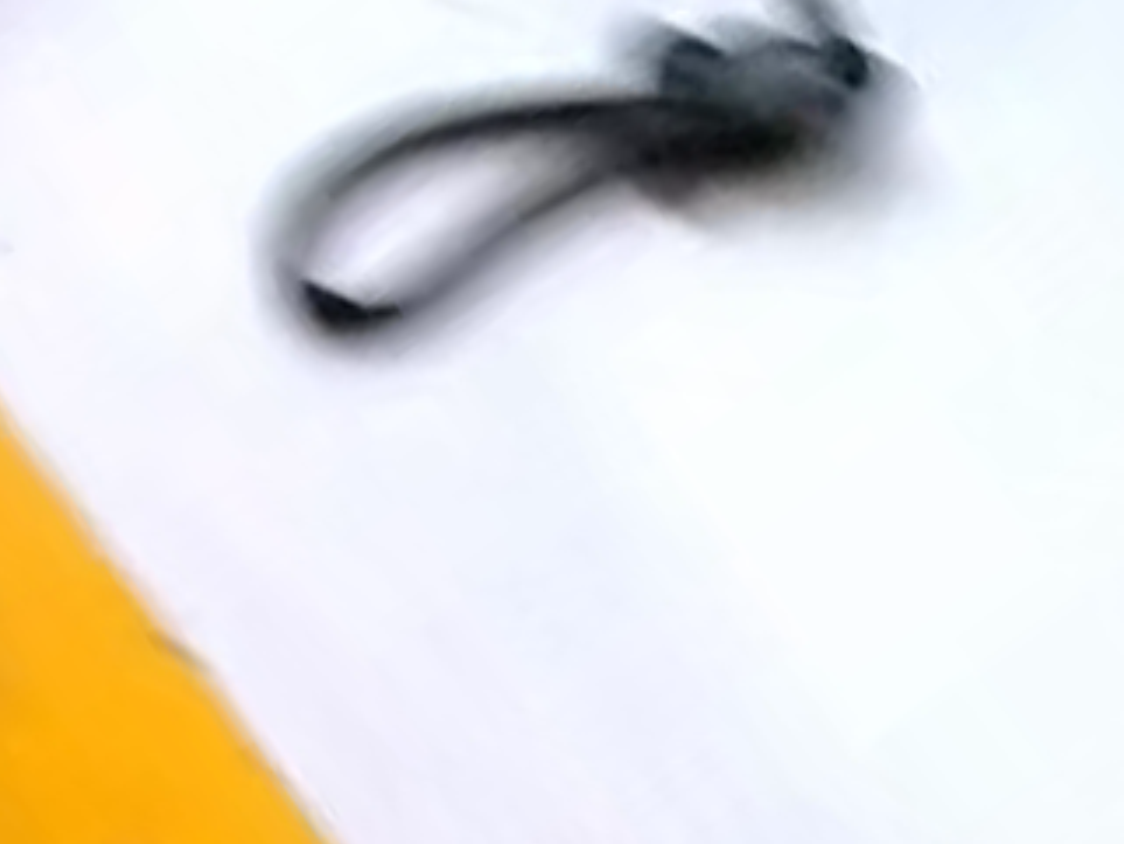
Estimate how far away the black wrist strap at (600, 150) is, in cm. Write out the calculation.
Endpoints: (272, 274), (857, 44)
True size ~ 8.4 cm
Size in pixels = sqrt((857 - 272)**2 + (274 - 44)**2) = 629 px
Focal length ~ 2270 px
Distance = focal length * true size / size in pixels = 2270 * 8.4 / 629 = 30.3 cm
